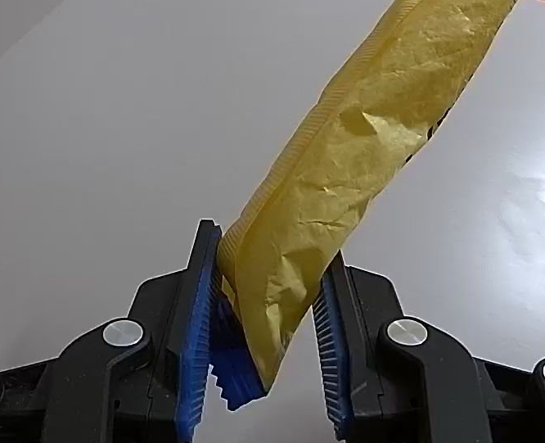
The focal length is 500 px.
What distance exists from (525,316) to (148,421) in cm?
20.6

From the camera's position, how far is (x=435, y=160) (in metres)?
0.271

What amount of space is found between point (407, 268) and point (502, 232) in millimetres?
59

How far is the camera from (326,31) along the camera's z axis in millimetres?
329

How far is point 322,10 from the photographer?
0.344 metres

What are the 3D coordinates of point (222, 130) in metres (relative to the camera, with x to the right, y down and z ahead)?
(-0.027, -0.050, 0.276)

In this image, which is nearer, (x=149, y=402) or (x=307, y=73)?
(x=149, y=402)

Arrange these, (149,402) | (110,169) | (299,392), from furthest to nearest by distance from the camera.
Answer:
(110,169)
(299,392)
(149,402)

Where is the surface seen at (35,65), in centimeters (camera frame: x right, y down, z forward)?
(-15.9, -9.9, 29.9)

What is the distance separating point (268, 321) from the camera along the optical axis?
0.101 meters

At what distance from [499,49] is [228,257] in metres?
0.313

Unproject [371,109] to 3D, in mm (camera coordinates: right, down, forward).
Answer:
(19, -22, 96)

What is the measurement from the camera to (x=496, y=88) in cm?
30.7

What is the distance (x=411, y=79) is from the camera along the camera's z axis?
9.5 cm

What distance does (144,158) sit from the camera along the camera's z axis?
26.2 centimetres

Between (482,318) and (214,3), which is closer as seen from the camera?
(482,318)

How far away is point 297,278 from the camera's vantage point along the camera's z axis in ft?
0.324

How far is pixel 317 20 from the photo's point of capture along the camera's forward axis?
33.6 cm

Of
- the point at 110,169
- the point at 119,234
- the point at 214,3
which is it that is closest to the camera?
the point at 119,234

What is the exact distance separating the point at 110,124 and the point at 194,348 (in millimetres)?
220

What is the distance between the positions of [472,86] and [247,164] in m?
0.161

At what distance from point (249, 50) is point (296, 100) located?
5.4cm
